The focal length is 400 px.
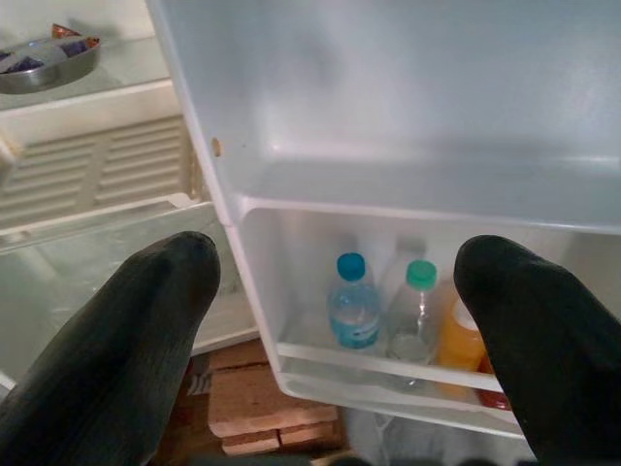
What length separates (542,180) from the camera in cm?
29.2

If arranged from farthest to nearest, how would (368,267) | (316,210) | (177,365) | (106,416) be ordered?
(368,267) → (316,210) → (177,365) → (106,416)

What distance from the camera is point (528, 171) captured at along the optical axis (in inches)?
11.77

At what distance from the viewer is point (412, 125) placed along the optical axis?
12.03 inches

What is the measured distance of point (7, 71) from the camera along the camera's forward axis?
0.448 m

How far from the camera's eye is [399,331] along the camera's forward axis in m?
0.466

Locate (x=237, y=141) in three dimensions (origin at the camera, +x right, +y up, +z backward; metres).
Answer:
(-0.058, 0.069, -0.296)

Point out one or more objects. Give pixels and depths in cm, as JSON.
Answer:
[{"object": "bottom rack", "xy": [368, 354], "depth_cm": 46.2}]

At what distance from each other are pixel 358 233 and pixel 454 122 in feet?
0.512

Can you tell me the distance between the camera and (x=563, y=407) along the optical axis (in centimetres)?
6.4

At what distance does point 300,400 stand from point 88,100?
52.4 cm

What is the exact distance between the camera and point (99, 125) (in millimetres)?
694

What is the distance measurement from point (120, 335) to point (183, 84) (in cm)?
21.1

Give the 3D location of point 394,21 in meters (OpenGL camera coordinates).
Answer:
(0.052, 0.137, -0.256)

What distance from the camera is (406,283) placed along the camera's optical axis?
1.418ft

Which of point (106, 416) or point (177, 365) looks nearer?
point (106, 416)

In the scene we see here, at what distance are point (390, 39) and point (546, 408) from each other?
0.254 metres

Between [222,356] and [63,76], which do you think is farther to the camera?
[222,356]
